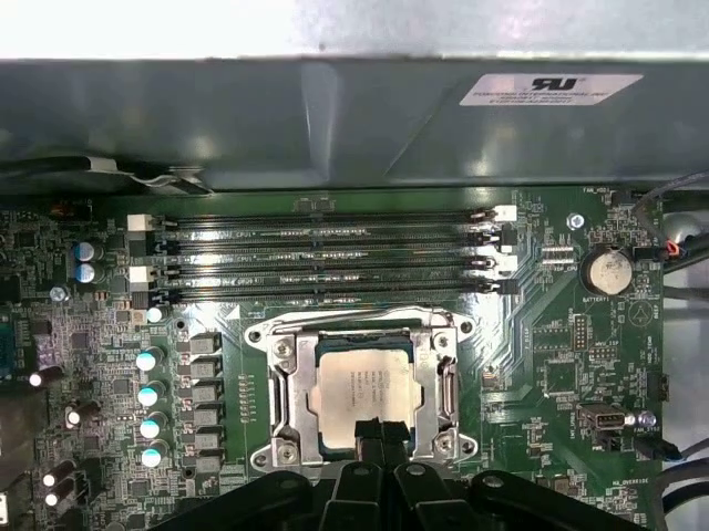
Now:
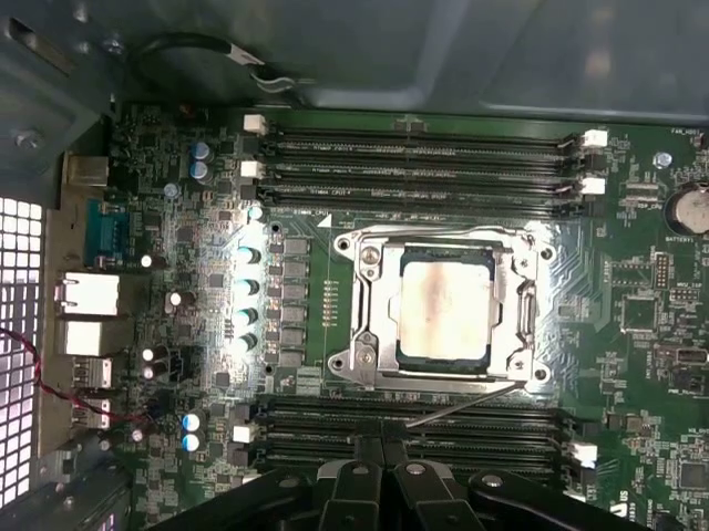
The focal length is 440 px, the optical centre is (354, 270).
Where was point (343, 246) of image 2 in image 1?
[255, 337]
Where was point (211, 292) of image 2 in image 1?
[116, 399]
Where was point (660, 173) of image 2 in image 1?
[574, 234]
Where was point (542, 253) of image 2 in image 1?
[461, 327]
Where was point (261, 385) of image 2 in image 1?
[182, 489]
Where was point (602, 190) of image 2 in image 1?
[516, 263]
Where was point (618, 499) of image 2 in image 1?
out of view
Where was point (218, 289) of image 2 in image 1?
[125, 395]
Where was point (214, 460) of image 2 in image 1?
out of view
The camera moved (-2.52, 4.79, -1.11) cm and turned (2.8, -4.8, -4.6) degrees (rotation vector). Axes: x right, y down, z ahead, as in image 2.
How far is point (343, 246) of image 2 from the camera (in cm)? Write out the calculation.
Match in image 1: (255, 337)
Lens distortion: small
Without the rotation = (255, 337) rotated by (-2.8, 4.8, 4.6) degrees = (287, 351)
Disparity in y = 351 - 246 = 105 px
Pixels from centre = 351 - 270 = 81 px
Depth = (focal length * move down - pixels from centre * move ahead) / disparity = (440 * 4.79 - 81 * (-1.11)) / 105 = (2107.6 - (-89.91)) / 105 = 2197.51 / 105 = 20.9 cm
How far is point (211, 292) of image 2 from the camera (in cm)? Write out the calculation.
Match in image 1: (116, 399)
Lens distortion: small
Without the rotation = (116, 399) rotated by (-2.8, 4.8, 4.6) degrees = (149, 399)
Disparity in y = 399 - 292 = 107 px
Pixels from centre = 399 - 270 = 129 px
Depth = (focal length * move down - pixels from centre * move ahead) / disparity = (440 * 4.79 - 129 * (-1.11)) / 107 = (2107.6 - (-143.19)) / 107 = 2250.79 / 107 = 21.0 cm
